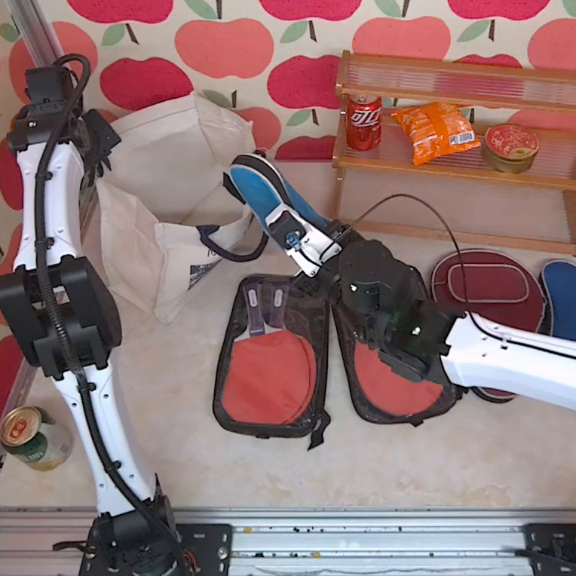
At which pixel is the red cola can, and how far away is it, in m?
(363, 111), 0.963 m
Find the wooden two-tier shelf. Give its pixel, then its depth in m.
(449, 121), 1.014 m
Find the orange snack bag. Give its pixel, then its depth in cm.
(433, 131), 100.7 cm
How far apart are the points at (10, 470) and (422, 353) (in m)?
0.673
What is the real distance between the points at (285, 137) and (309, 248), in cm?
63.9
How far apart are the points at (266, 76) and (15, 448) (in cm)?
75.7
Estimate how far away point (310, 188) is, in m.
1.186
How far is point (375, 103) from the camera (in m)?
0.964
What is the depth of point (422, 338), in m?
0.589
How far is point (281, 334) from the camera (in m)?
0.936
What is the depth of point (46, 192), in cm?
62.0
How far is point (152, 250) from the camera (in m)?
0.881
